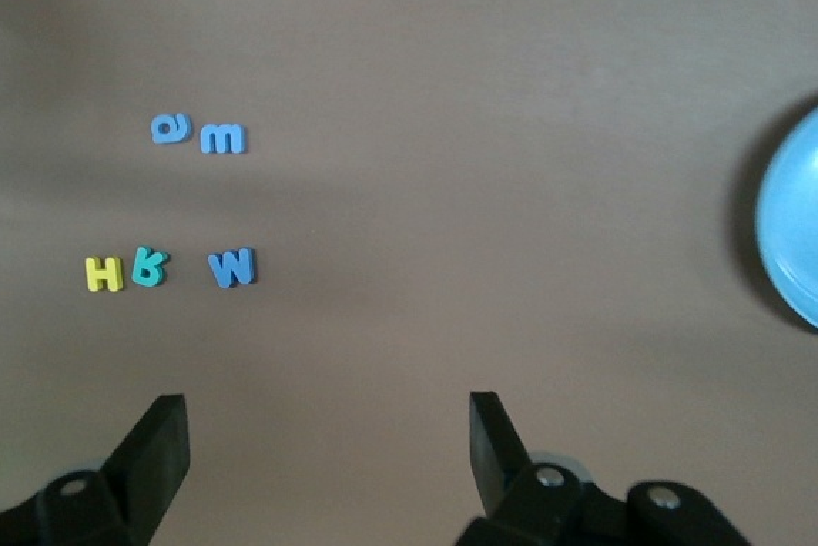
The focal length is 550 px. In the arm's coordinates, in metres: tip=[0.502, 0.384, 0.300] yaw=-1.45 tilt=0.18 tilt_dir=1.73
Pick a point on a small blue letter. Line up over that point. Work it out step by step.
Small blue letter: pixel (230, 267)
Spot straight below the gripper: (413, 233)
Error right in the image ≈ -0.159 m
Error up in the image ≈ -0.030 m
Image right, in the arm's axes = (cos(yaw), sin(yaw)) = (cos(-1.45), sin(-1.45)) = (0.121, -0.993)
Image up, in the arm's axes = (-sin(yaw), cos(yaw)) = (0.993, 0.121)
Move = error right * image right + error up * image up = -0.159 * (0.121, -0.993) + (-0.030) * (0.993, 0.121) = (-0.049, 0.154) m
Target = tip + move = (0.502, 0.384) + (-0.049, 0.154) = (0.453, 0.538) m
Distance to move = sqrt((-0.049)^2 + 0.154^2) = 0.162 m
Lined up already (within 0.02 m)? 0.162 >= 0.02, so no
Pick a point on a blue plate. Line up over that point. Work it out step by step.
Blue plate: pixel (787, 197)
Spot straight below the gripper: (413, 233)
Error right in the image ≈ 0.277 m
Error up in the image ≈ 0.032 m
Image right, in the arm's axes = (cos(yaw), sin(yaw)) = (cos(-1.45), sin(-1.45)) = (0.121, -0.993)
Image up, in the arm's axes = (-sin(yaw), cos(yaw)) = (0.993, 0.121)
Move = error right * image right + error up * image up = 0.277 * (0.121, -0.993) + 0.032 * (0.993, 0.121) = (0.065, -0.271) m
Target = tip + move = (0.502, 0.384) + (0.065, -0.271) = (0.567, 0.113) m
Distance to move = sqrt(0.065^2 + (-0.271)^2) = 0.279 m
Lined up already (within 0.02 m)? 0.279 >= 0.02, so no
